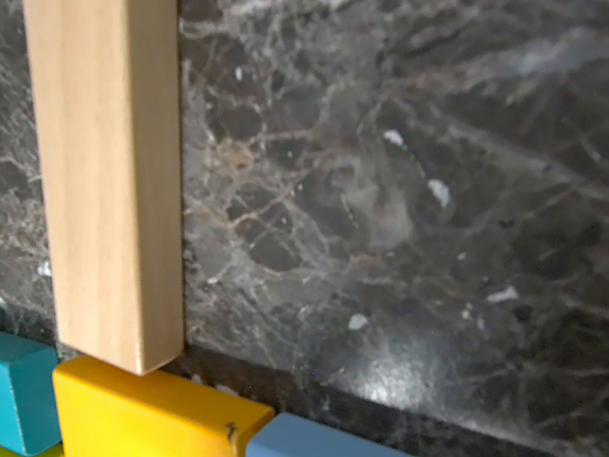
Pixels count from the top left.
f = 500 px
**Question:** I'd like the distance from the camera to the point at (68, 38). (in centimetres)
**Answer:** Close to 10.9 cm.

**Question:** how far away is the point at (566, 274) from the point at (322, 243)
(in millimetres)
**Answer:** The distance is about 45 mm.

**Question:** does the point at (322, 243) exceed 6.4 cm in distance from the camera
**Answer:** Yes

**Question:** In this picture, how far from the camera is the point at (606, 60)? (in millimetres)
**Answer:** Looks like 73 mm.

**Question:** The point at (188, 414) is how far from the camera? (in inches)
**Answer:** Approximately 4.4 in.

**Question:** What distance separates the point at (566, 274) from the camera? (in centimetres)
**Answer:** 7.9 cm.

